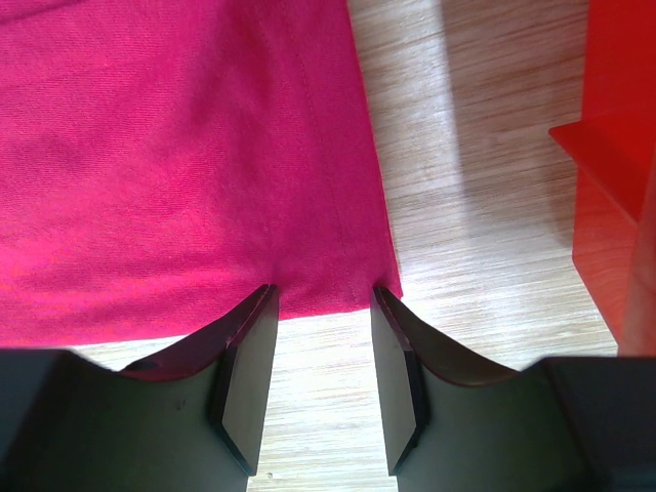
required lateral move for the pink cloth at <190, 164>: left
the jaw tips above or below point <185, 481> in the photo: above
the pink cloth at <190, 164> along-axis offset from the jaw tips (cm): 2.1
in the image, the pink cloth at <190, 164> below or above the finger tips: above
